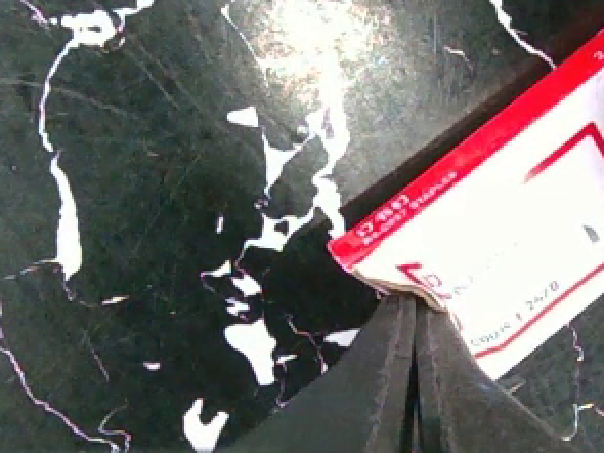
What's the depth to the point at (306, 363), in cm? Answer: About 15 cm from the camera.
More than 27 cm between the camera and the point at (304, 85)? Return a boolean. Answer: false
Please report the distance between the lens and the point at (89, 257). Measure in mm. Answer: Around 133 mm.
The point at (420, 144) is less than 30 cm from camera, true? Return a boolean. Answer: true
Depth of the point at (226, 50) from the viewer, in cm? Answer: Close to 12 cm.
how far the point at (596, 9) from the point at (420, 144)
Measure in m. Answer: The distance is about 0.04 m.
